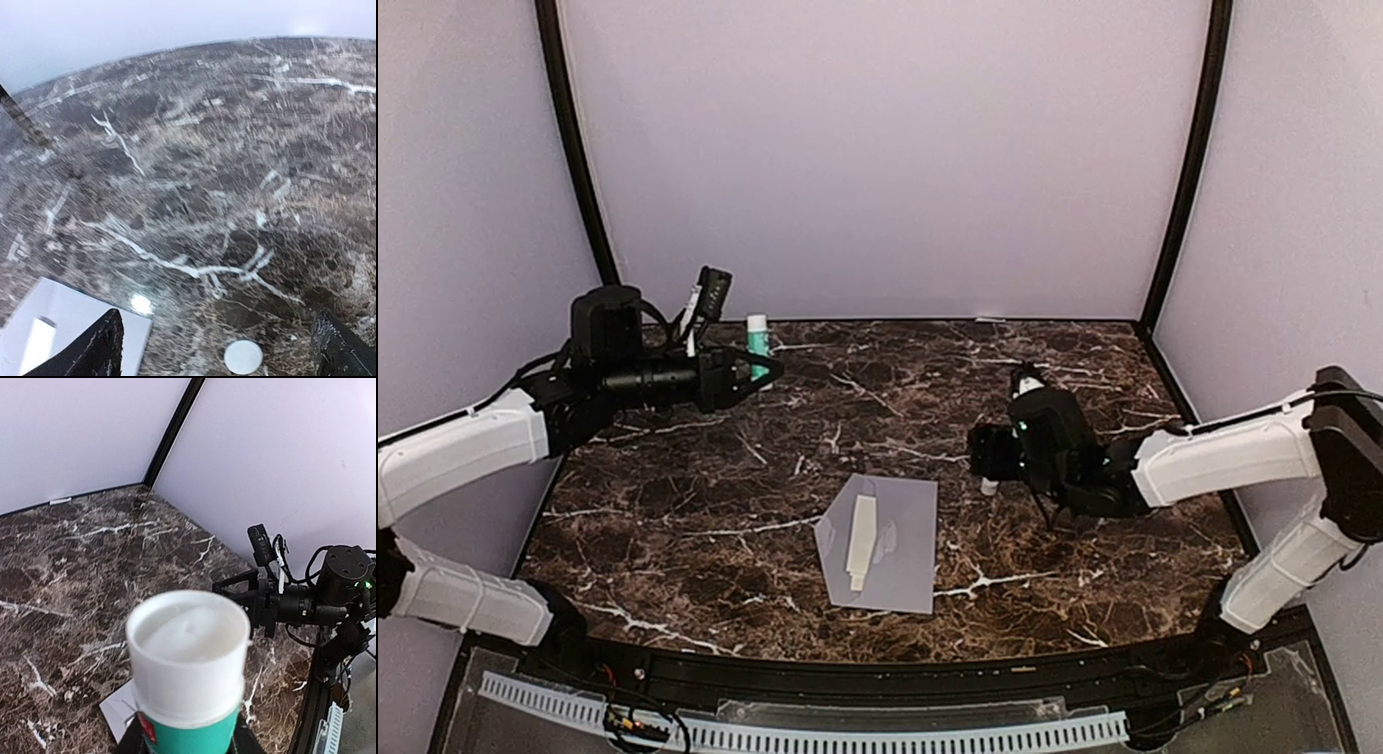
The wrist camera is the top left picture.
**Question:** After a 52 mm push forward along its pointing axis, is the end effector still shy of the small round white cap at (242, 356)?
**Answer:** Nope

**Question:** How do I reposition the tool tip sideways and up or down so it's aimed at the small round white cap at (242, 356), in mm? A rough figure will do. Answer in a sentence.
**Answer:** The planar move that aligns the end effector with the small round white cap at (242, 356) is 19 mm right and 90 mm down.

